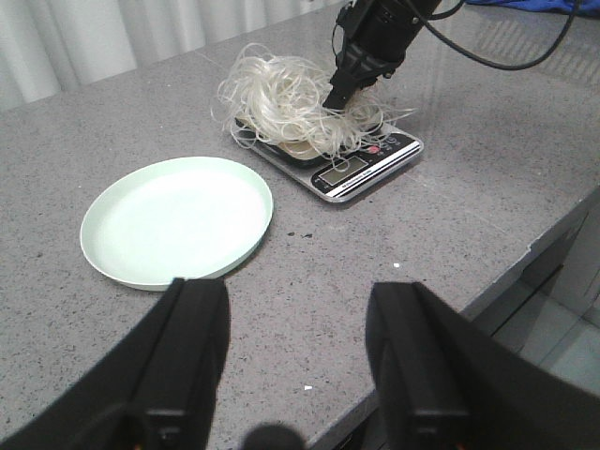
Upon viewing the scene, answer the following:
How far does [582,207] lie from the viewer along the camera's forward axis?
47.9 centimetres

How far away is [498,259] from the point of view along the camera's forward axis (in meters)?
0.412

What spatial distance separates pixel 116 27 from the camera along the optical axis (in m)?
0.713

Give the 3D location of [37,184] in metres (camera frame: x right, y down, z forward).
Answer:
(-0.301, -0.023, 0.530)

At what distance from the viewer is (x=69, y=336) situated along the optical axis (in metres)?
0.371

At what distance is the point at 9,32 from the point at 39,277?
1.303ft

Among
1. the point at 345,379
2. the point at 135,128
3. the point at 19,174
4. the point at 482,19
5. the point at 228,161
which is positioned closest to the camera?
the point at 345,379

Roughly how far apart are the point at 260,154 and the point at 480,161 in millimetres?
250

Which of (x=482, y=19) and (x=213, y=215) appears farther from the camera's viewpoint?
(x=482, y=19)

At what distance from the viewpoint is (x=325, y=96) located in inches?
19.15

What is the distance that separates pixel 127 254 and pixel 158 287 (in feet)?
0.210

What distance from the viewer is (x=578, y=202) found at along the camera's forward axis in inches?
18.37

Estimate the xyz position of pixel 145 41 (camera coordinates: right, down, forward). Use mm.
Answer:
(-260, -272, 776)

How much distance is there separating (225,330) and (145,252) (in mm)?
343

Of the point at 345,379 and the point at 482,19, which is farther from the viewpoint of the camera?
the point at 482,19

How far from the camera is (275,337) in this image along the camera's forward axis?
1.186ft

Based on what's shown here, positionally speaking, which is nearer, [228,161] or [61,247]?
[61,247]

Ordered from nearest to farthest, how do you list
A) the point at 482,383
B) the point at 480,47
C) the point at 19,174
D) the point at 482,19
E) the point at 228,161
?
the point at 482,383 → the point at 228,161 → the point at 19,174 → the point at 480,47 → the point at 482,19

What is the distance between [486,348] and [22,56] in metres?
0.749

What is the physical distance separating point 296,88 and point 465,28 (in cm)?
49.0

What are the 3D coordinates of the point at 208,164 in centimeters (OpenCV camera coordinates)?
(-10.2, -4.4, 50.8)

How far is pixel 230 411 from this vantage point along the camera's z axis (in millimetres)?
319

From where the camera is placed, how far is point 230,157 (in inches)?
21.59
